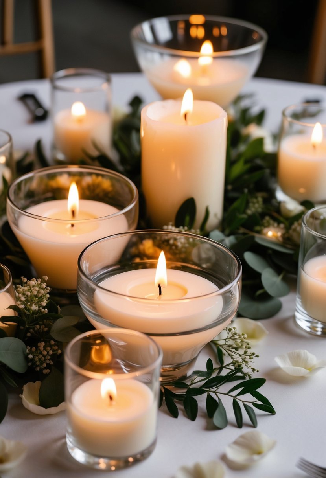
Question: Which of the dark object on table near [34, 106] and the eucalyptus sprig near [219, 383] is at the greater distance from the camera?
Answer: The dark object on table is further.

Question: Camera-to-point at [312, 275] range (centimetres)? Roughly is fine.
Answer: Around 73 cm.

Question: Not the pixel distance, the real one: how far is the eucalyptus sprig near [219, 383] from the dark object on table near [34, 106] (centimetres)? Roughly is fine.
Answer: Roughly 57 cm in a straight line.

